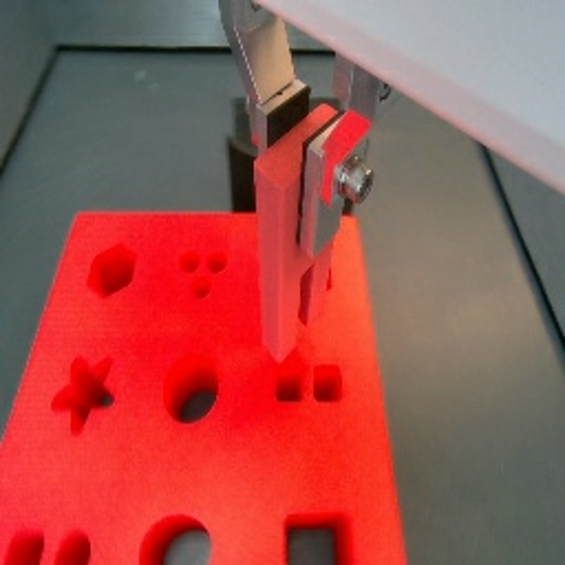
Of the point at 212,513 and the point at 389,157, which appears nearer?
the point at 212,513

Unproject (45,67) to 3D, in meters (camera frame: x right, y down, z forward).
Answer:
(-0.296, -0.210, 0.440)

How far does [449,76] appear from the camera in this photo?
0.205 ft

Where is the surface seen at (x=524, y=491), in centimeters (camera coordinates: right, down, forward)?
(17.5, 10.9, 24.1)

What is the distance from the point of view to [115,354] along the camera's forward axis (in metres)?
0.224

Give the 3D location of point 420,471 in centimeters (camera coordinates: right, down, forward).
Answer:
(10.4, 10.0, 24.6)

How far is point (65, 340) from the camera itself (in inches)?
8.93

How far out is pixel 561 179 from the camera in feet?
0.194

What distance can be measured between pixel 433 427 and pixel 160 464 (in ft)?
0.643

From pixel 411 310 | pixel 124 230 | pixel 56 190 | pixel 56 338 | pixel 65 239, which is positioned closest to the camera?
pixel 56 338

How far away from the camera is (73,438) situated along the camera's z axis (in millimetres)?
201

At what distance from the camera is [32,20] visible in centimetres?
47.4

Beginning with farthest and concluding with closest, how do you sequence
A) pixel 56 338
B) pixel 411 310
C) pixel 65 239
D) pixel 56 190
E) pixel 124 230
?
pixel 56 190 → pixel 65 239 → pixel 411 310 → pixel 124 230 → pixel 56 338

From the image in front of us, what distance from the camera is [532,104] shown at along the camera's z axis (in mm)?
57

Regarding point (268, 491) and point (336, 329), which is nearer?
point (268, 491)

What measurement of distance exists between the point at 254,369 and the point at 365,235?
0.171m

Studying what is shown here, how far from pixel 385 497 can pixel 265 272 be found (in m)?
0.122

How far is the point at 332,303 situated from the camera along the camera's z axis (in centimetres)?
24.6

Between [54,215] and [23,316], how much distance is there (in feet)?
0.285

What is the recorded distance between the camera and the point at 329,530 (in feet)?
0.712

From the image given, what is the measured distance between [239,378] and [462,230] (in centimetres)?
25.4

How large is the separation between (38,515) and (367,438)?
0.185 metres

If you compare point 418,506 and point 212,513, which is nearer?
point 212,513
